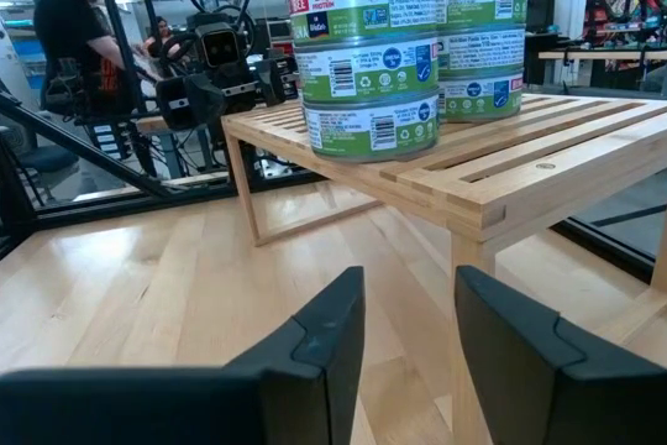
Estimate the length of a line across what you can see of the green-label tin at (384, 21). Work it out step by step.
Real size ≈ 8.4 cm
Edge pixels: (292, 21), (435, 21)
Apparent size = 435 − 292 = 143 px
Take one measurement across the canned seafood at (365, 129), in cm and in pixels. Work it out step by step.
Real size ≈ 8.2 cm
Edge pixels: (309, 135), (437, 122)
Apparent size = √((437 − 309)² + (135 − 122)²) = 129 px
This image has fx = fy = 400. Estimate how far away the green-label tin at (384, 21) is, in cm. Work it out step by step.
Distance from the camera = focal length × real size / apparent size = 400 × 8.4 / 143 = 23.5 cm
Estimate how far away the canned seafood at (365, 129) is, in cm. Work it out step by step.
Distance from the camera = focal length × real size / apparent size = 400 × 8.2 / 129 = 25.4 cm
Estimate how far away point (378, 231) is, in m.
0.544
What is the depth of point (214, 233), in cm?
61.0
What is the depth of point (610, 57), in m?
3.507
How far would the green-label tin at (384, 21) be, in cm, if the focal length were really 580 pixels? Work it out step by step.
Distance from the camera = focal length × real size / apparent size = 580 × 8.4 / 143 = 34.1 cm
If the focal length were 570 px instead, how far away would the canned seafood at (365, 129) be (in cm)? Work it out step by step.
Distance from the camera = focal length × real size / apparent size = 570 × 8.2 / 129 = 36.2 cm
